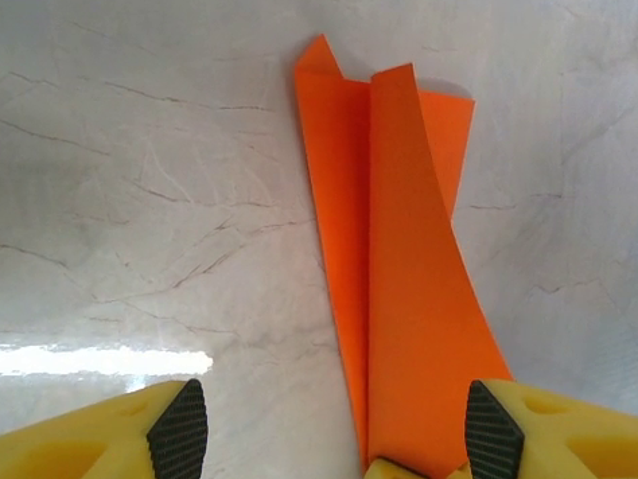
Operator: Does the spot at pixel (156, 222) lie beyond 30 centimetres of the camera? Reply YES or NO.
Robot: NO.
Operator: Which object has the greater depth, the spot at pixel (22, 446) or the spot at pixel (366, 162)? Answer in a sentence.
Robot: Of the spot at pixel (22, 446) and the spot at pixel (366, 162), the one with the larger depth is the spot at pixel (366, 162).
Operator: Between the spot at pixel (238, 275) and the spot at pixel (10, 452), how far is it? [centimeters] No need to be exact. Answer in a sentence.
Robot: A straight line from the spot at pixel (10, 452) to the spot at pixel (238, 275) would be 8 centimetres long.
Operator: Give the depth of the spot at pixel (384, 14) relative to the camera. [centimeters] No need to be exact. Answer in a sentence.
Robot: By my estimate, the spot at pixel (384, 14) is 15 centimetres from the camera.
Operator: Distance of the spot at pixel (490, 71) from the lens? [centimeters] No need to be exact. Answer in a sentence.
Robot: Measured from the camera, the spot at pixel (490, 71) is 19 centimetres away.
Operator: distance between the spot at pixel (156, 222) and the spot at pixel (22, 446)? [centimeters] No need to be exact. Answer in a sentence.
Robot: The spot at pixel (156, 222) and the spot at pixel (22, 446) are 7 centimetres apart.
